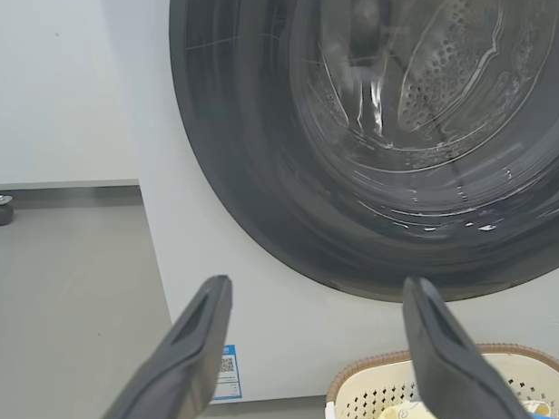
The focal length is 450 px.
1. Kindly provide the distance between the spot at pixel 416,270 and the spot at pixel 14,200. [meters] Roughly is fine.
Roughly 1.17 m in a straight line.
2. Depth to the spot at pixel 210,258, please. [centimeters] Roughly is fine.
Roughly 48 cm from the viewpoint.
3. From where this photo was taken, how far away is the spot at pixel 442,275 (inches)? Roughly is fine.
The camera is 18 in from the spot at pixel 442,275.
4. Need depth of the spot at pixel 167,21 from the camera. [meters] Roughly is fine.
The depth is 0.36 m.
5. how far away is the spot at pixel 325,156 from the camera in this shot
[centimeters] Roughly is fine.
Approximately 44 cm.
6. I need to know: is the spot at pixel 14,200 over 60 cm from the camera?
Yes.
